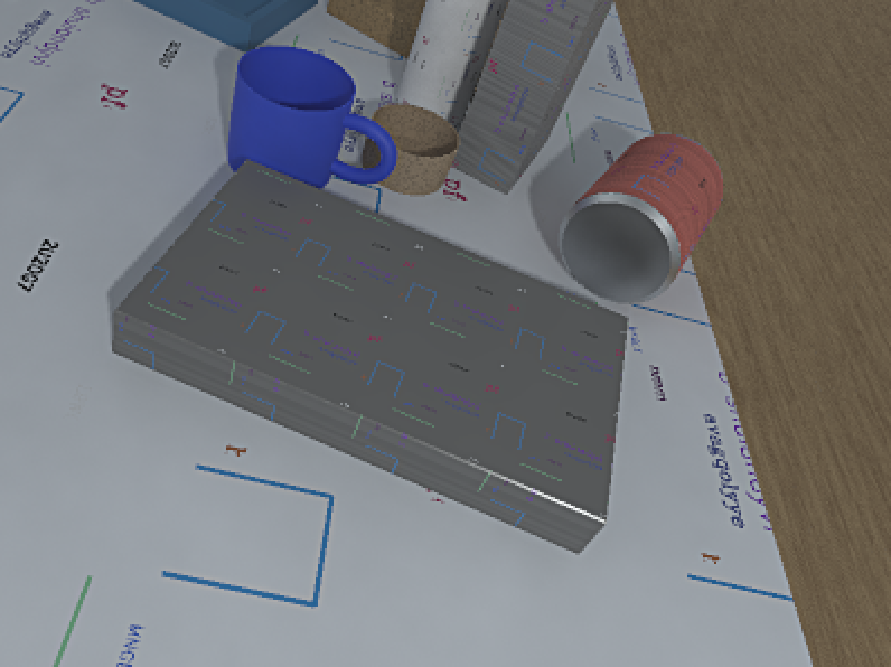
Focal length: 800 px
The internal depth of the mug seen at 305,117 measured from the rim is 5.9 centimetres.
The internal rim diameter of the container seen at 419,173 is 5.8 centimetres.
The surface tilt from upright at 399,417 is 89°.
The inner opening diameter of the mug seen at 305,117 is 6.9 centimetres.
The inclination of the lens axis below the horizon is 44°.
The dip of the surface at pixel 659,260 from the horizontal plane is 89°.
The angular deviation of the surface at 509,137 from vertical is 0°.
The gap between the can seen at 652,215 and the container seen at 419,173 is 8.4 centimetres.
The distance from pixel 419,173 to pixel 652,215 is 14.7 centimetres.
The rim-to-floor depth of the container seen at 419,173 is 2.5 centimetres.
